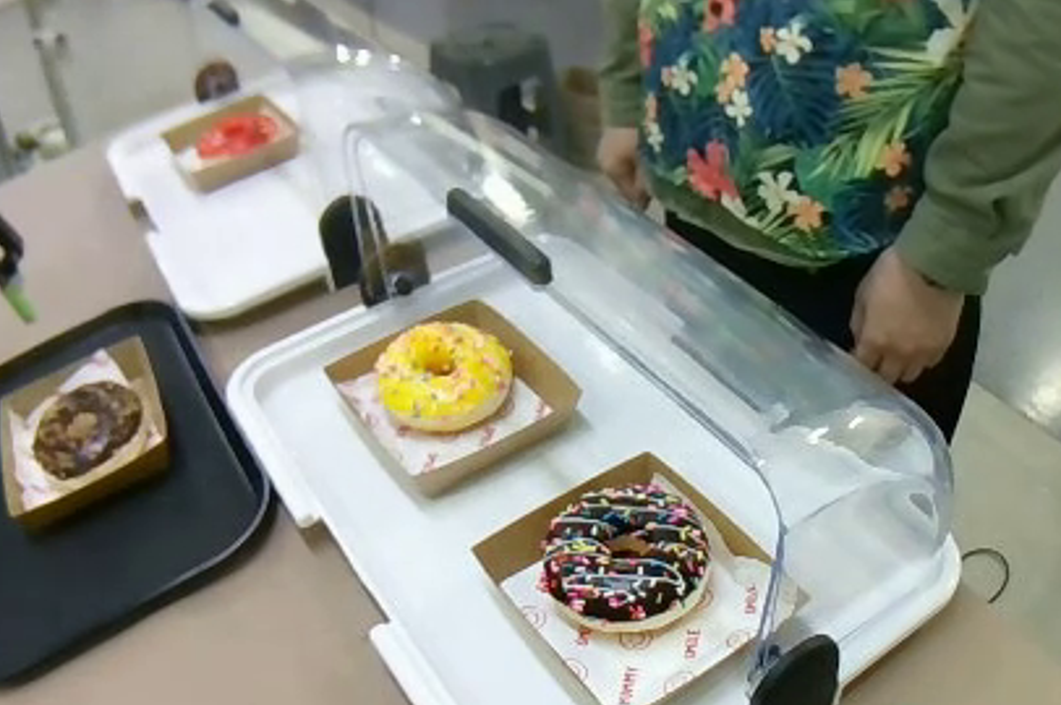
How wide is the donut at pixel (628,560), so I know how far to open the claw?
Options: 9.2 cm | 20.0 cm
9.2 cm
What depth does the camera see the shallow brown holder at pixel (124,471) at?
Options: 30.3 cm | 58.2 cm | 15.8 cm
58.2 cm
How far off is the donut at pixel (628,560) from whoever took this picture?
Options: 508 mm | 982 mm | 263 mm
508 mm
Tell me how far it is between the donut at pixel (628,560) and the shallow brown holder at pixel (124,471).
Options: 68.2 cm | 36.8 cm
36.8 cm
